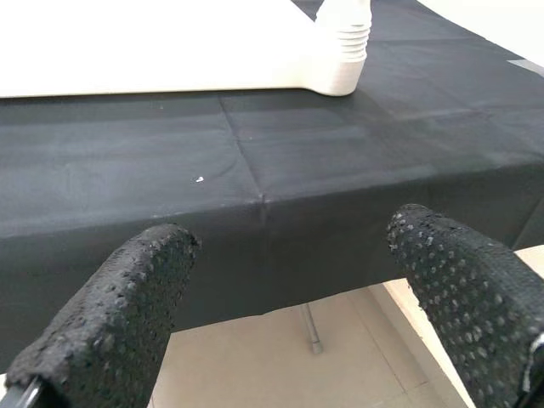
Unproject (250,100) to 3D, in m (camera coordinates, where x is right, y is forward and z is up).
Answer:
(-0.023, 0.330, 0.097)

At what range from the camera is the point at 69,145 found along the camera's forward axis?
26.5 cm

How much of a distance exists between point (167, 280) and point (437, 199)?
27.0 cm

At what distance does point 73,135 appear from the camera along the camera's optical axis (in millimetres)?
274

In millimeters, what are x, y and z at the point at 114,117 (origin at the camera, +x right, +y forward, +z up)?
(-137, 294, 73)

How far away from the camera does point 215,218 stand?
24.1cm

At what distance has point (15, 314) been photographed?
23.8 cm

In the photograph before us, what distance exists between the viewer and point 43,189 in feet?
0.762

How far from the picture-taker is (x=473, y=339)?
6.8 centimetres

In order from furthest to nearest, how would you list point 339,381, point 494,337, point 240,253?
point 339,381, point 240,253, point 494,337

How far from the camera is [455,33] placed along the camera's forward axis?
540 millimetres

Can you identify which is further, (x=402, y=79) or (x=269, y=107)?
(x=402, y=79)

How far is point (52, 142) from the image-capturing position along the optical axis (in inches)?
10.48

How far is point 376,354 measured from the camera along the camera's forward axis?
0.838 m

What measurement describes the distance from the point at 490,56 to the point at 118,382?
582mm

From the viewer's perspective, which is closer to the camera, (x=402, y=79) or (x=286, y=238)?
(x=286, y=238)

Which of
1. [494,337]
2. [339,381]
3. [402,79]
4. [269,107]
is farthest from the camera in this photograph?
[339,381]

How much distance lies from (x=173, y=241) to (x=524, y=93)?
0.462 metres

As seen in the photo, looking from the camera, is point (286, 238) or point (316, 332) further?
point (316, 332)

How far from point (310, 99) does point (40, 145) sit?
0.237m

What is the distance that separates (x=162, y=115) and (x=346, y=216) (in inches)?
7.10

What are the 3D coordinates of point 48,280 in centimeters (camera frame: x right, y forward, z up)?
(-15.2, 23.0, -5.2)

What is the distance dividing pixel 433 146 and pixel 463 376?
270 millimetres
